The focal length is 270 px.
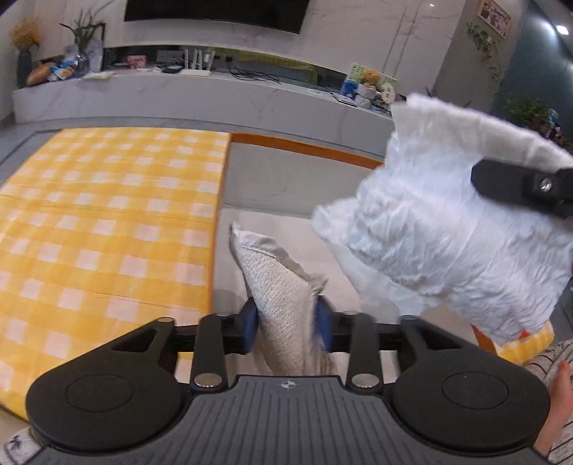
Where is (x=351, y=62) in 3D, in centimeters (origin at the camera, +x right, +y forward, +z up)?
(46.2, 160.8, 129.0)

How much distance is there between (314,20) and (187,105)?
1050 mm

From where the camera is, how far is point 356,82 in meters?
1.690

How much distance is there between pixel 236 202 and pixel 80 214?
0.774ft

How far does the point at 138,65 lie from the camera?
1.423 metres

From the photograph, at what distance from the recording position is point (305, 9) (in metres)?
1.242

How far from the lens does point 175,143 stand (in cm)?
48.5

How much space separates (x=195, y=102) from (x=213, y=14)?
63.5 centimetres

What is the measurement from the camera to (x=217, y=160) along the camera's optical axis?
46.9cm

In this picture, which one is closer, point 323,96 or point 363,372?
point 363,372

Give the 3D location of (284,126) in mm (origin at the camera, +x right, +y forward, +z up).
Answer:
(-26, 1697, 757)

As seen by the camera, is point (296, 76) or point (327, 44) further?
point (296, 76)

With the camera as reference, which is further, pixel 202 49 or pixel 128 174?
pixel 202 49

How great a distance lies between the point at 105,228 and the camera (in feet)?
0.957

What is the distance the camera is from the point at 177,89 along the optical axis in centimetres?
142.2

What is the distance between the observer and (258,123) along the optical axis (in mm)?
1667

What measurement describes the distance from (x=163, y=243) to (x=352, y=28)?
1.949 m
